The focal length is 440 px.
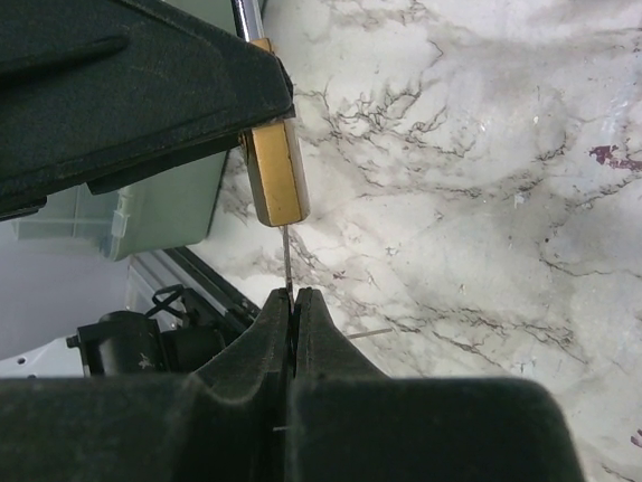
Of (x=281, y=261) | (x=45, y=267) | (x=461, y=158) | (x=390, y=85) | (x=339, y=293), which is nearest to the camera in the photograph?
(x=461, y=158)

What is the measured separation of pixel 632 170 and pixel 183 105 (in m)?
0.21

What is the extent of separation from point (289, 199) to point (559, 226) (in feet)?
0.60

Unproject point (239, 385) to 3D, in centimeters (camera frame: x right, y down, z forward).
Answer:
(-1.3, 2.3, 7.1)

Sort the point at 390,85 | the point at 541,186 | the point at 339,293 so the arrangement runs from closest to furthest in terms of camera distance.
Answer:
the point at 541,186 < the point at 390,85 < the point at 339,293

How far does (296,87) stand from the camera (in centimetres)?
39.0

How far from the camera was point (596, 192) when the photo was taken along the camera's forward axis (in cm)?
22.1

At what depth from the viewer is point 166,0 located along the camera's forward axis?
33.9cm

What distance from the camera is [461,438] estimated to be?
30mm

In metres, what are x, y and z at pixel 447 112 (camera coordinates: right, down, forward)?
(0.081, -0.083, 0.281)

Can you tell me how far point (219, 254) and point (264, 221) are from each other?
392 millimetres

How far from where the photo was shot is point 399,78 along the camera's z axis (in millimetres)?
308

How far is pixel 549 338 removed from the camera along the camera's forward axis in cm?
23.8

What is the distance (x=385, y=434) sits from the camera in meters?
0.03

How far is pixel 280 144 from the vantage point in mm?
107

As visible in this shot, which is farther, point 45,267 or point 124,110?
point 45,267

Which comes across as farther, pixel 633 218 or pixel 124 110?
pixel 633 218

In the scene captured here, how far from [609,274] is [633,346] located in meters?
0.04

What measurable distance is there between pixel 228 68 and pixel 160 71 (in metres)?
0.01

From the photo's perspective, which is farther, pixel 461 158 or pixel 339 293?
pixel 339 293

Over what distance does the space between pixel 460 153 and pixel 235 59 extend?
0.21 m

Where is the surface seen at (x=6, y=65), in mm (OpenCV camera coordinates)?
(-63, -35, 86)

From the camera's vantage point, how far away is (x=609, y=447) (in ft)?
0.72
